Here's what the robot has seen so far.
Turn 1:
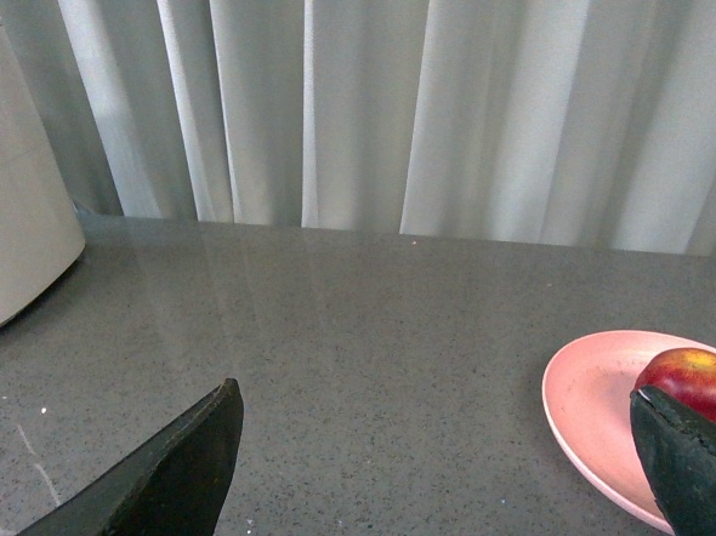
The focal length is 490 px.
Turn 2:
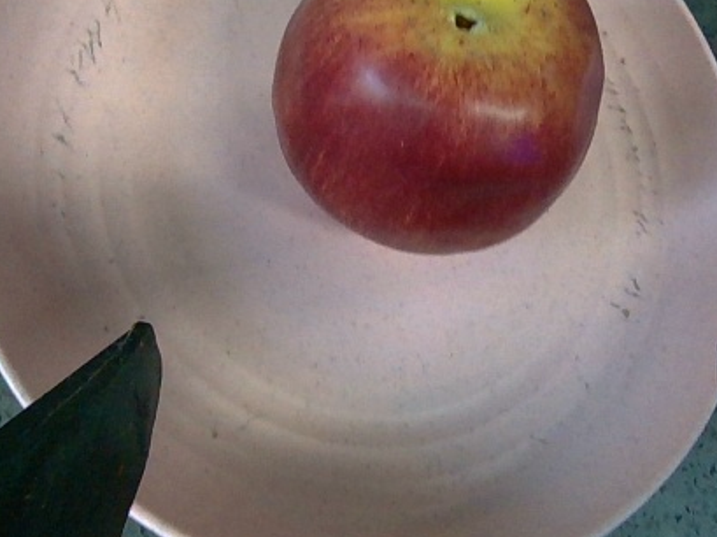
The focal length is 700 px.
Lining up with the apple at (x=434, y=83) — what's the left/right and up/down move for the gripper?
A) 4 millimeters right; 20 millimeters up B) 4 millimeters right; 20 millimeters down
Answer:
A)
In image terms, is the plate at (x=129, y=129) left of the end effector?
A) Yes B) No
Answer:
A)
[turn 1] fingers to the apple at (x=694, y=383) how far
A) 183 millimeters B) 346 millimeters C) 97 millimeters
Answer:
B)
